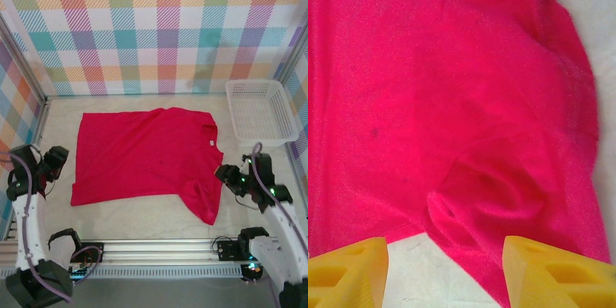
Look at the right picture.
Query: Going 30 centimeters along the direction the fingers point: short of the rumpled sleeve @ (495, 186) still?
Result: No.
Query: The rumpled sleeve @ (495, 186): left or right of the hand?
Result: right
